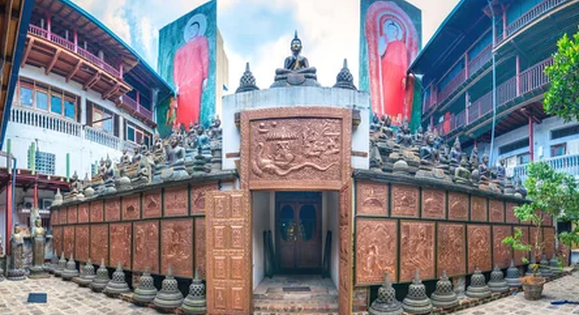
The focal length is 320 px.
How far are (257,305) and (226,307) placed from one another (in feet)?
2.32

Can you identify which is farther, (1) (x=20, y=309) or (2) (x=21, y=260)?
(2) (x=21, y=260)

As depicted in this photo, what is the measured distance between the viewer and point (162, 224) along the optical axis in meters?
7.90

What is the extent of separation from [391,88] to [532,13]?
9634 mm

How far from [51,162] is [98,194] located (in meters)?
8.65

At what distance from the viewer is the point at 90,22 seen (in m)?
19.3

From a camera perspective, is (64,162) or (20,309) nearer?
(20,309)

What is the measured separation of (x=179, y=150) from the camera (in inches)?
332

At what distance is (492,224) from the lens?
835 centimetres

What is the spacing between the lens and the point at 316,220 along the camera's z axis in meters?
9.64

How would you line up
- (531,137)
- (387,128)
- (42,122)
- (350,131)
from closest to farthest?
(350,131) → (387,128) → (531,137) → (42,122)

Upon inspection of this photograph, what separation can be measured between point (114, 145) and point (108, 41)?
257 inches

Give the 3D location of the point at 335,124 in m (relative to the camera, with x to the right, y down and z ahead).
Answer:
(1.00, -0.68, 6.53)

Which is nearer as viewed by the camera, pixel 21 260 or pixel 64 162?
pixel 21 260

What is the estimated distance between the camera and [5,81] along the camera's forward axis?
6.35 meters

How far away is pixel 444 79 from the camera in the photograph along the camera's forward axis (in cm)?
2286

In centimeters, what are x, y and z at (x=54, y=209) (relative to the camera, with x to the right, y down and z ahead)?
(-956, 214, 1392)

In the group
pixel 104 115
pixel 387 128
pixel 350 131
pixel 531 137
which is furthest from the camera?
pixel 104 115

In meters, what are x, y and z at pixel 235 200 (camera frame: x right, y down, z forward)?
(-1.06, 0.87, 6.56)

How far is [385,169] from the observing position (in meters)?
6.96

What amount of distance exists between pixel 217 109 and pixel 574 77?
22.2 m

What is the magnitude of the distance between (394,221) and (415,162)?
5.68 feet

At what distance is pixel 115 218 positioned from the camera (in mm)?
9559
